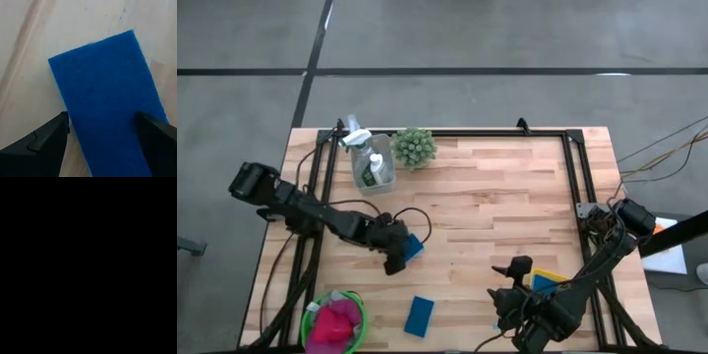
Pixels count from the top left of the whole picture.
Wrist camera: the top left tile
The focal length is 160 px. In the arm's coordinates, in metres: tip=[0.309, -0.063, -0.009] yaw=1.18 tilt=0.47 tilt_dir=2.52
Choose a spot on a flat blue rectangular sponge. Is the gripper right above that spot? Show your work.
Flat blue rectangular sponge: pixel (108, 101)
Spot straight below the gripper: (103, 117)
Error right in the image ≈ 0.002 m
Error up in the image ≈ 0.011 m
Image right, in the arm's axes = (cos(yaw), sin(yaw)) = (cos(1.18), sin(1.18)) = (0.381, 0.925)
Image up, in the arm's axes = (-sin(yaw), cos(yaw)) = (-0.925, 0.381)
Move = error right × image right + error up × image up = 0.002 × (0.381, 0.925) + 0.011 × (-0.925, 0.381) = (-0.009, 0.006) m
Goal = tip + move = (0.309, -0.063) + (-0.009, 0.006) = (0.300, -0.057) m
Length of the move = √((-0.009)² + 0.006²) = 0.011 m
Lined up (within 0.02 m)? 0.011 < 0.02, so yes
